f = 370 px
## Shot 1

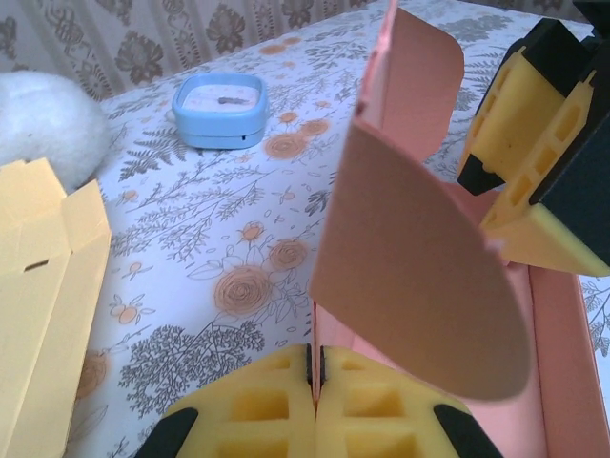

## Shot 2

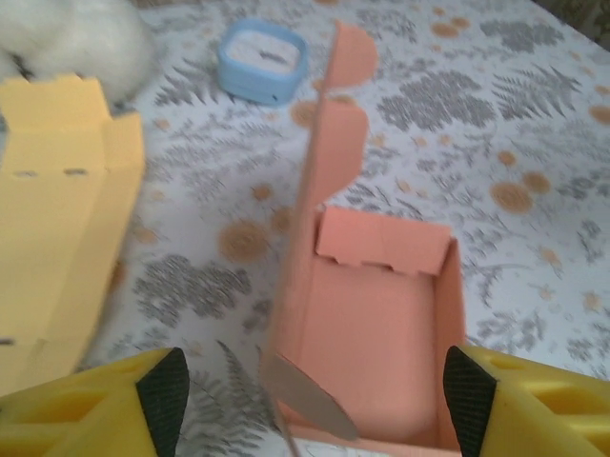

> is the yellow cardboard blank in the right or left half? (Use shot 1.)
Left
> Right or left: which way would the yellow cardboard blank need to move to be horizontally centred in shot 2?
Right
